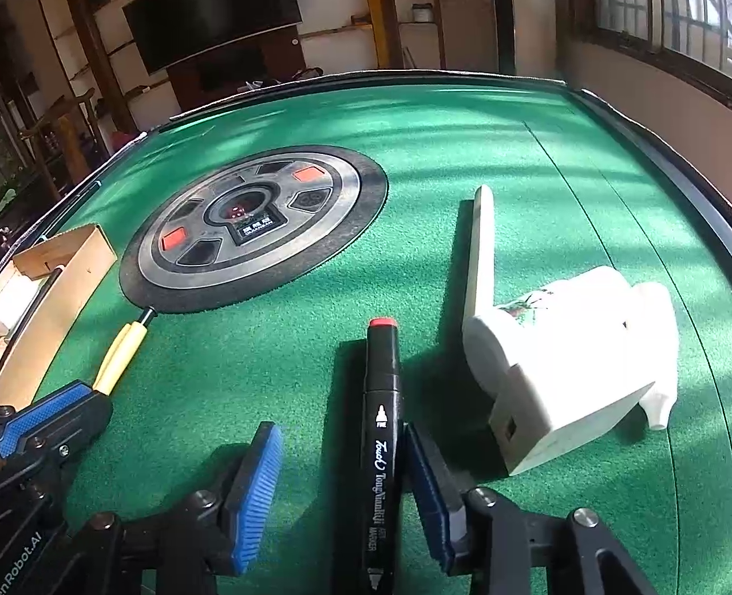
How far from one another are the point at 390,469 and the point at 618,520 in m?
0.09

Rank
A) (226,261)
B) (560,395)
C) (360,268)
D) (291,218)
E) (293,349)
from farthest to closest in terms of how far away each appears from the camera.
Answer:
(291,218)
(226,261)
(360,268)
(293,349)
(560,395)

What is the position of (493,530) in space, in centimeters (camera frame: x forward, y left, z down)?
(6.0, -2.9, 4.9)

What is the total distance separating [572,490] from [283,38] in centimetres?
261.1

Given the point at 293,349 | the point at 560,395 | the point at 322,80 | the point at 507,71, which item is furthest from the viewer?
the point at 507,71

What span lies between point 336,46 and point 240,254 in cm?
239.0

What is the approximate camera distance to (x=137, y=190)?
369 mm

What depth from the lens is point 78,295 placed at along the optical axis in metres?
0.21

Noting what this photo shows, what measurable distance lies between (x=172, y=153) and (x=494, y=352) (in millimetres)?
535

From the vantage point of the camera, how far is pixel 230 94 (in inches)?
84.87

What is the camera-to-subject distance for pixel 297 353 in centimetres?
15.9

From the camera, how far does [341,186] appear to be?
0.869 ft

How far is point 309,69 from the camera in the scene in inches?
79.50

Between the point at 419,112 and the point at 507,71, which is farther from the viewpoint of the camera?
the point at 507,71

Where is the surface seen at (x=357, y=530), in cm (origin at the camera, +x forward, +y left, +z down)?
(10.2, 0.2, 8.0)

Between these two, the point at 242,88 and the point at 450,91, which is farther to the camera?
the point at 242,88

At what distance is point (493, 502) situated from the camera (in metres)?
0.07

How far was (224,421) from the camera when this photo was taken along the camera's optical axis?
0.14 meters

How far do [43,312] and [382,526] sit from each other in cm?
25.5

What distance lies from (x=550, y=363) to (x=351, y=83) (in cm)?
60.5

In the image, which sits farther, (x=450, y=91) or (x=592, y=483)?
(x=450, y=91)

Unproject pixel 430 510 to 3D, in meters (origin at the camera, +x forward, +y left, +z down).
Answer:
(0.076, -0.017, 0.053)

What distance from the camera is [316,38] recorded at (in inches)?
74.11
